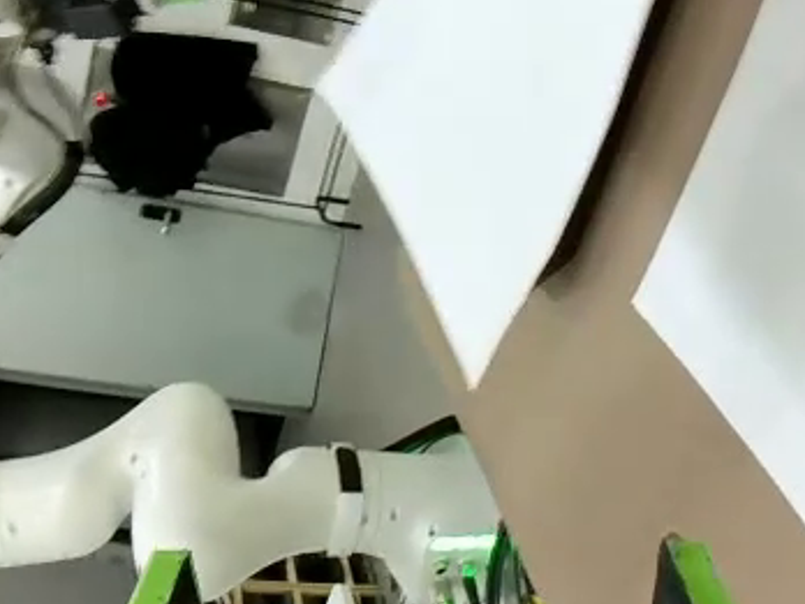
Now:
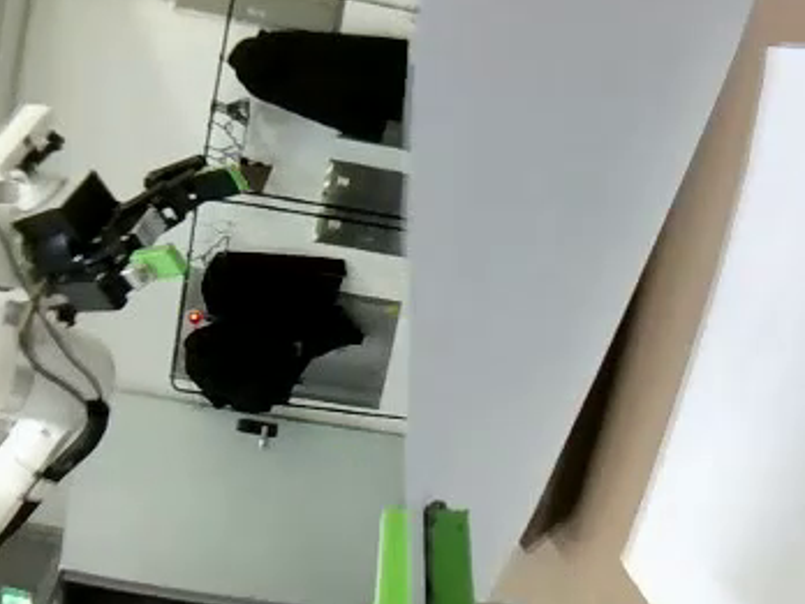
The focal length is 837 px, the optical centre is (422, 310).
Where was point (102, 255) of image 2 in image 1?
out of view
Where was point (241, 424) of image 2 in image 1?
[144, 210]
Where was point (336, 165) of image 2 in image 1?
out of view
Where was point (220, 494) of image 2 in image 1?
[123, 279]
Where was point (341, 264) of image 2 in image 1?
[253, 48]
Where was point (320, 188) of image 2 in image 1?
out of view
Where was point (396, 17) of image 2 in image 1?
out of view
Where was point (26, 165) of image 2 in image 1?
out of view
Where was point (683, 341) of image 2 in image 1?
[710, 95]
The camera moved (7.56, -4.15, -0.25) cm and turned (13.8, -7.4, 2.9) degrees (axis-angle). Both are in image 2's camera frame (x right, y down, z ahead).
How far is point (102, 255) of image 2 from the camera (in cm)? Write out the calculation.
Same point in image 1: out of view, so can't triangulate
Depth: about 57.4 cm
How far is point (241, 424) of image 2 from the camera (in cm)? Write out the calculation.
Same point in image 1: (144, 210)
Lens distortion: too large to triangulate
Depth: about 481.8 cm
